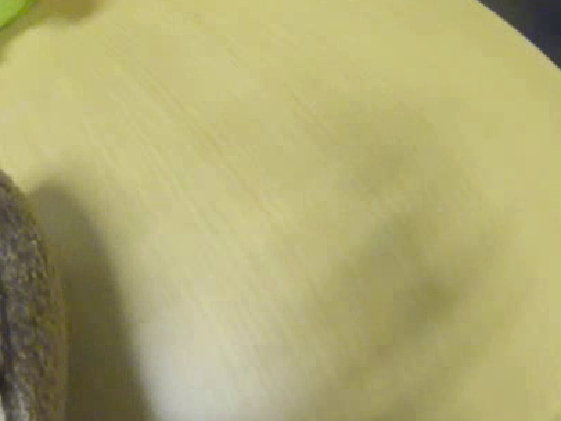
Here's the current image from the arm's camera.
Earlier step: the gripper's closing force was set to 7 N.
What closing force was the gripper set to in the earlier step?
7 N
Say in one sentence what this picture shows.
It shows a close, slightly blurry view of a light wood-grained tabletop with a fuzzy dark object partly in view at the left and a bit of green in the top-left corner.
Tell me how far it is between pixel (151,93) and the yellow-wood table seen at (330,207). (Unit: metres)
0.139 m
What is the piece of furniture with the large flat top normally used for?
Holding or placing things on
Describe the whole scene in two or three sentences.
A pale yellowish surface with a faint wood grain and a curved edge fills most of the view. A fuzzy, brownish-grey object is partly visible at the left edge, casting a shadow, and a bit of something bright green shows in the top-left corner. The area beyond the surface at the top right is dark.
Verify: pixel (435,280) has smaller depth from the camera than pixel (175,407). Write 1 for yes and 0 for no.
0
